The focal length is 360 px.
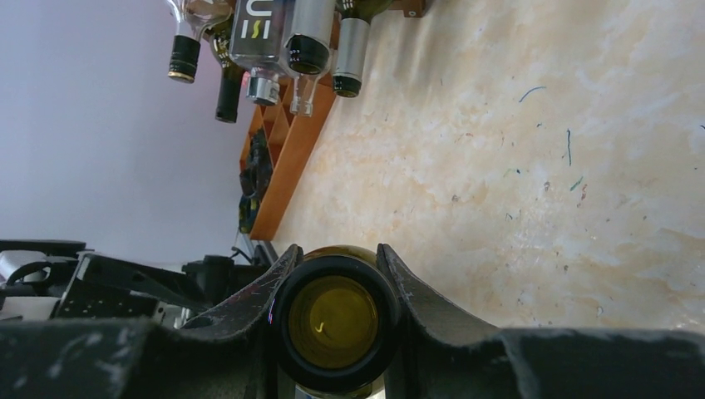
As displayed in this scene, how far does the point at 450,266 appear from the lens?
31.2cm

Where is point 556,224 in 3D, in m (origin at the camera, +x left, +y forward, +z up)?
(-0.135, 0.236, -0.015)

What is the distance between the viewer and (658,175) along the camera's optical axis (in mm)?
192

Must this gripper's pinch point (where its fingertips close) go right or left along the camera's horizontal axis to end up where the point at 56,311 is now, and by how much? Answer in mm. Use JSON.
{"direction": "left", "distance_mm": 250}

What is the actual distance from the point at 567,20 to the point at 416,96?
159mm

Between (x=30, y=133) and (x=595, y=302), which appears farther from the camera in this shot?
(x=30, y=133)

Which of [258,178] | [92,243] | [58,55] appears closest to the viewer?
[258,178]

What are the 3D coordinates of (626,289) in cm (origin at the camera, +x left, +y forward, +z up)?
(-15.2, 19.7, -4.9)

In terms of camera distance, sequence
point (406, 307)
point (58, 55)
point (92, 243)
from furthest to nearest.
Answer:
point (92, 243) → point (58, 55) → point (406, 307)

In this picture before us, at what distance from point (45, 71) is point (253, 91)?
2.002 feet

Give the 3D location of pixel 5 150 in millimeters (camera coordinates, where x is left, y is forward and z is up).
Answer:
(697, 713, 103)

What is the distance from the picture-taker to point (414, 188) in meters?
0.367

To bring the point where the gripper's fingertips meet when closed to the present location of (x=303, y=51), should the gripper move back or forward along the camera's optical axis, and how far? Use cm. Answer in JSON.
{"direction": "forward", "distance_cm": 9.2}

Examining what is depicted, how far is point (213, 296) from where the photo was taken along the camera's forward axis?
0.635m

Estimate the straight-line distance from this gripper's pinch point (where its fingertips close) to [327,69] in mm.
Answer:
159

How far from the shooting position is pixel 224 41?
19.05 inches

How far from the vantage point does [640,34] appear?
20.8cm

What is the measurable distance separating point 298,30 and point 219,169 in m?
0.739

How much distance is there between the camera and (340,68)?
34.2cm

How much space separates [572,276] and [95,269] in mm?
372

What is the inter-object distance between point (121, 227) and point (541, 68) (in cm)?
93.0

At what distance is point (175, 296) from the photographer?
1.108 ft

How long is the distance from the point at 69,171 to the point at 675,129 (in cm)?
97.9

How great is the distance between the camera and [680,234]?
18.1 centimetres

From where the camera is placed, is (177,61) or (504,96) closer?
(504,96)

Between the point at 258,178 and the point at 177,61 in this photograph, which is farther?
the point at 258,178

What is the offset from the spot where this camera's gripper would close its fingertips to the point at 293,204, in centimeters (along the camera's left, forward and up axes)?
(10.5, 50.9, 1.5)
